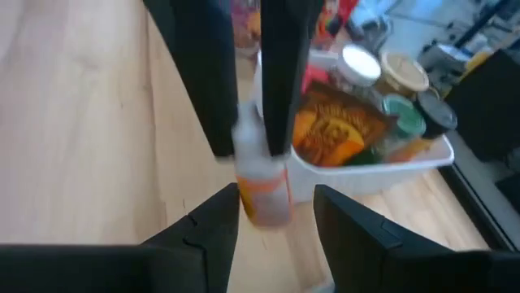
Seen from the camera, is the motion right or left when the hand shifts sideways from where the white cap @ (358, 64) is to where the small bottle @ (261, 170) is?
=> left
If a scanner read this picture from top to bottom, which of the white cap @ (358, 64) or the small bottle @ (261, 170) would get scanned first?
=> the white cap
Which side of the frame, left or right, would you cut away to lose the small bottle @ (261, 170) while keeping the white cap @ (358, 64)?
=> left
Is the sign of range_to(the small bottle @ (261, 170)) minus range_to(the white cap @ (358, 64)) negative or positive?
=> negative
